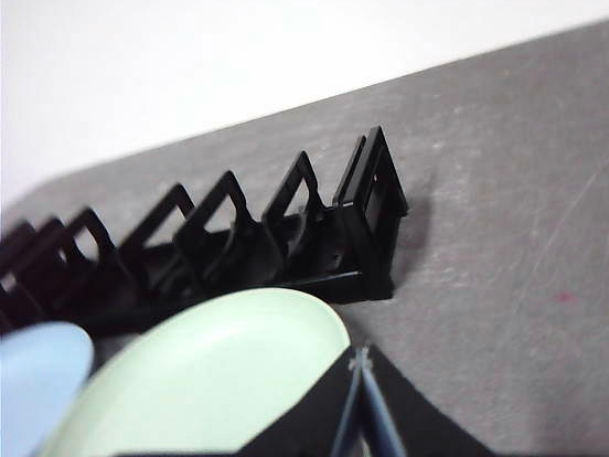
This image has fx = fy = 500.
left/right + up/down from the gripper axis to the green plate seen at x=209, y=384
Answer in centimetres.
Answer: left 10.2 cm, down 12.4 cm
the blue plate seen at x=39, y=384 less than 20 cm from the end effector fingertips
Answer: no
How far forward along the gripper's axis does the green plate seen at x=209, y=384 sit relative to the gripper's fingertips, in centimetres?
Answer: around 17.5 cm
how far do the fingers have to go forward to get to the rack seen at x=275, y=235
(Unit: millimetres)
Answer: around 219 mm
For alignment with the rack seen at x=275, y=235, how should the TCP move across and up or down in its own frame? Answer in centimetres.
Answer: left 6.0 cm, down 3.5 cm
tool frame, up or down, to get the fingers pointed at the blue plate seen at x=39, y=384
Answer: down
